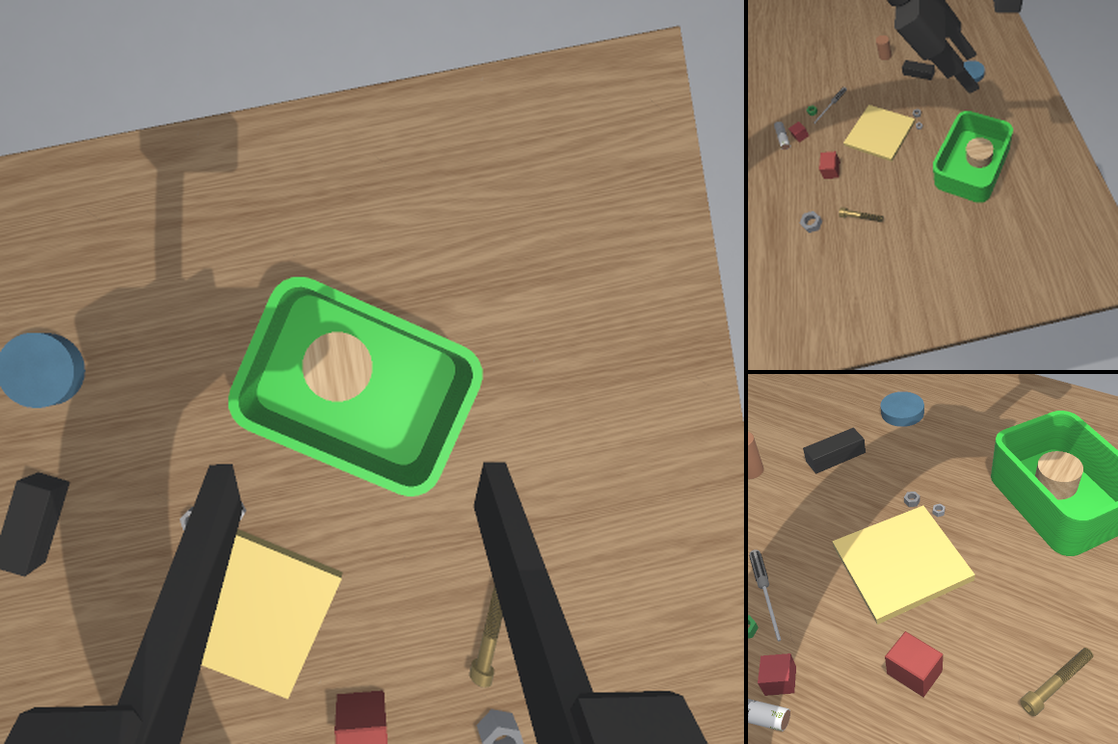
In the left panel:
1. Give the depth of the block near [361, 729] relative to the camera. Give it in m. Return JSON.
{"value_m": 0.330}
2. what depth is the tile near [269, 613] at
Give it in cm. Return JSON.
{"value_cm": 34.8}
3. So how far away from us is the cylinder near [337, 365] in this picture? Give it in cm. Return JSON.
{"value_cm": 31.4}
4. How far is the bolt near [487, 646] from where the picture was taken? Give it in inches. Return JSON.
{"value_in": 13.8}
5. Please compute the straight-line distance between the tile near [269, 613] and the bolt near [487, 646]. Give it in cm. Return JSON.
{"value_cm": 17.8}
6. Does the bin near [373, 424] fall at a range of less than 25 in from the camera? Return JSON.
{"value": true}
